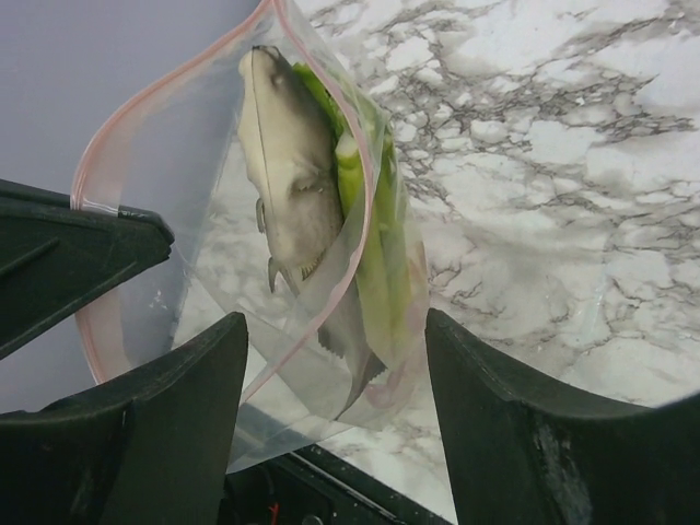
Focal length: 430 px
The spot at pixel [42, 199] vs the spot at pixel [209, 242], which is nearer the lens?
the spot at pixel [42, 199]
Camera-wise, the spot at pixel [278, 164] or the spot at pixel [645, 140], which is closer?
the spot at pixel [278, 164]
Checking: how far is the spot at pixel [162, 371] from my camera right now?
92 millimeters
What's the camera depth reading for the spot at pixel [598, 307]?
350 millimeters
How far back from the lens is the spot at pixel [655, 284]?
332 millimeters
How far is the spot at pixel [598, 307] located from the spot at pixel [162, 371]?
355 millimeters
